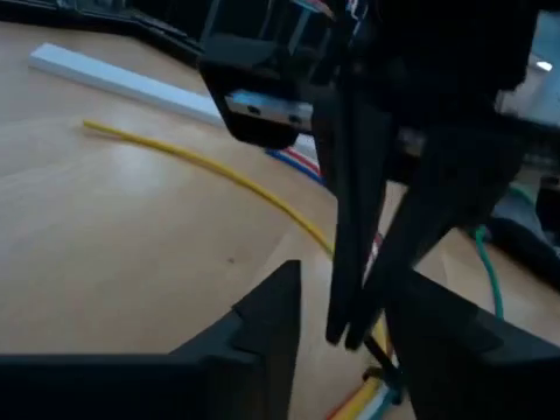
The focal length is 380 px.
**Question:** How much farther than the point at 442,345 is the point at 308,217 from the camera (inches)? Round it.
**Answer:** 9 inches

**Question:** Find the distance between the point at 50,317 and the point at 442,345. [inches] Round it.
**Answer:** 5 inches

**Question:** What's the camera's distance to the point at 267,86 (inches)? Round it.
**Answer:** 6 inches

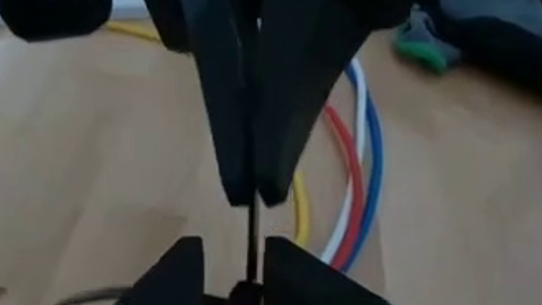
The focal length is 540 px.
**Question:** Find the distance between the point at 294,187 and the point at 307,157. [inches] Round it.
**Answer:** 1 inch

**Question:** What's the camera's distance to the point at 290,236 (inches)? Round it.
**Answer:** 9 inches

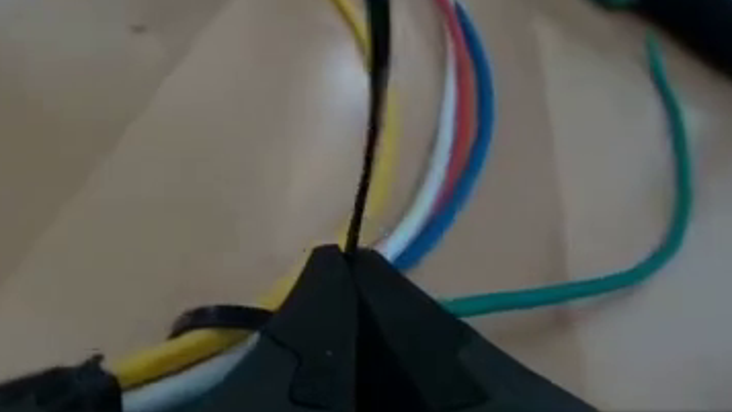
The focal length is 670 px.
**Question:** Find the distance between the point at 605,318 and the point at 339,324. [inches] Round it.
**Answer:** 5 inches

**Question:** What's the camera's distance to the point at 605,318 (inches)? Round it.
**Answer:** 8 inches

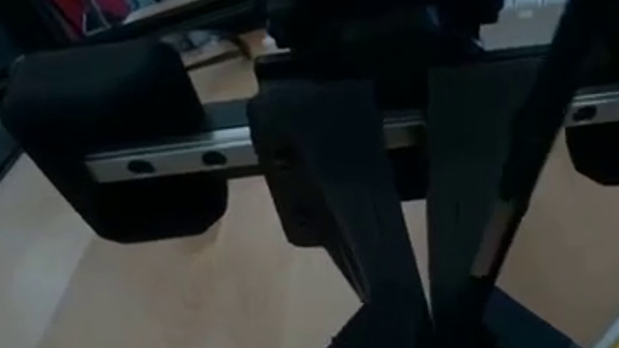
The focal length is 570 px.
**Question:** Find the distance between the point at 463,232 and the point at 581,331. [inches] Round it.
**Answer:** 5 inches

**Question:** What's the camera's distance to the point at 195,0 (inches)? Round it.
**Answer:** 23 inches

